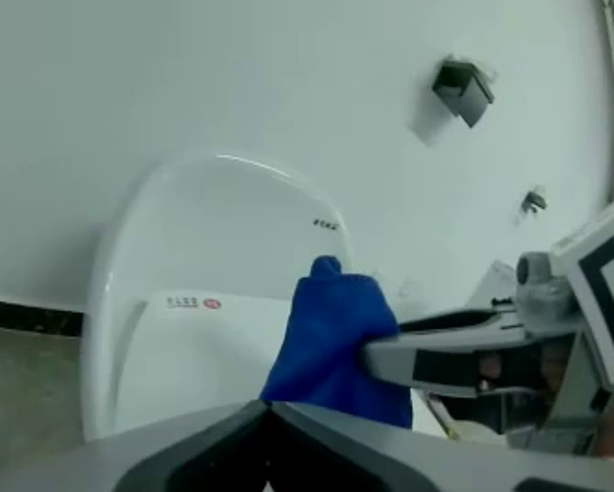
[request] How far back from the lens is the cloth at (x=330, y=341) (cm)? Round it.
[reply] Roughly 18 cm
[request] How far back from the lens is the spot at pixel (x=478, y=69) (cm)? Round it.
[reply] Roughly 68 cm
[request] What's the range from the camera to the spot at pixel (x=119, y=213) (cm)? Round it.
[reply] Roughly 26 cm
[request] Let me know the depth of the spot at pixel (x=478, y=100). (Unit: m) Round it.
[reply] Roughly 0.75 m
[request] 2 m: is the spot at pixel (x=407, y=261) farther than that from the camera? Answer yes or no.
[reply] No
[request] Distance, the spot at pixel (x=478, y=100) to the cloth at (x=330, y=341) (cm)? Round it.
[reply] Roughly 91 cm
